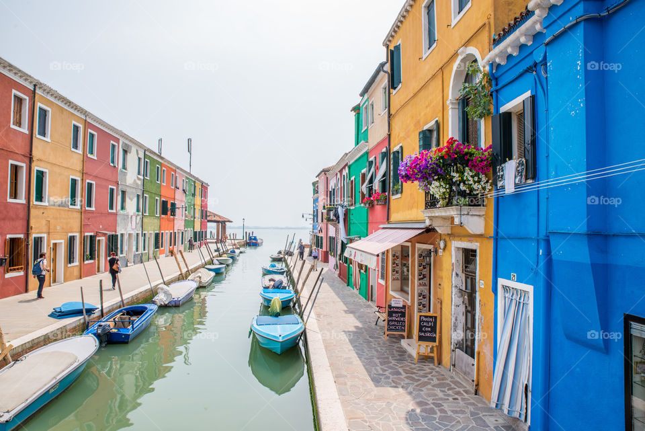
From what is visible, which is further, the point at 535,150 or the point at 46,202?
the point at 46,202

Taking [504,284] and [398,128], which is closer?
[504,284]

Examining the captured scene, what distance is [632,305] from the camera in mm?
3660

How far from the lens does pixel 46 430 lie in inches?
278

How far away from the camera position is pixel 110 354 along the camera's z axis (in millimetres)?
11195

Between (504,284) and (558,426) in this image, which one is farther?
(504,284)

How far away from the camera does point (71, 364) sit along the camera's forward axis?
27.2 ft

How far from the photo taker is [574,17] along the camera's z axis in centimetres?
423

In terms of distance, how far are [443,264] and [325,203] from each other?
2292 centimetres

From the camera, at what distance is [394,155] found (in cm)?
1133

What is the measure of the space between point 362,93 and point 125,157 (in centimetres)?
1817

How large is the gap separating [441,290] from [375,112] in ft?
28.3

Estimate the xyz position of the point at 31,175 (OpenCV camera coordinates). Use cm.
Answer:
(-1210, -168, 1528)

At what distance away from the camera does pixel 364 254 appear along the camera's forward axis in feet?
32.7

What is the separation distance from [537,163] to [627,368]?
8.57 ft

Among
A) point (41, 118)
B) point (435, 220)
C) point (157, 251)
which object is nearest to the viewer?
point (435, 220)

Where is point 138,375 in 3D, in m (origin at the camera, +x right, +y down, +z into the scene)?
(-4.93, 4.28, 9.81)

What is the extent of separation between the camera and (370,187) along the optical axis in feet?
48.5

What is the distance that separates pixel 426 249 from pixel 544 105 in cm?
489

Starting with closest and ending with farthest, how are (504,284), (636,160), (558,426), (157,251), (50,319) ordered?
(636,160), (558,426), (504,284), (50,319), (157,251)

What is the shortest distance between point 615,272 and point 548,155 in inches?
64.7

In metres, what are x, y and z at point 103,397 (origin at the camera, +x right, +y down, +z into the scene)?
(-5.08, 4.23, 8.52)

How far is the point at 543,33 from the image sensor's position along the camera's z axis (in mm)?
4949
